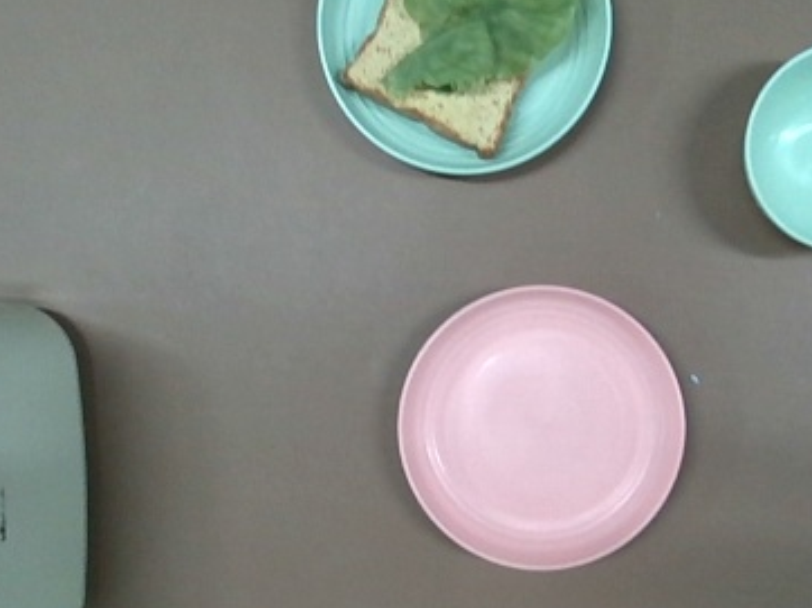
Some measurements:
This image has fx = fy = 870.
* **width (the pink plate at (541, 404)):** 0.201 m
